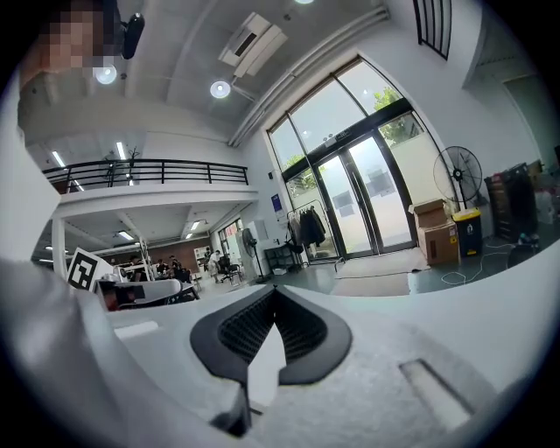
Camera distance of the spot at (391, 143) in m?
1.83 m
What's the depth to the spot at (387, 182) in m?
2.05 m
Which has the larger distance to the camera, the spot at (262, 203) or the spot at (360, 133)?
the spot at (262, 203)
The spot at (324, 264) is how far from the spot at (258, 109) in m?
4.72 m
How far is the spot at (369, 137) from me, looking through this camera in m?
2.10 m
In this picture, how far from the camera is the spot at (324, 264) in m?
3.03 m
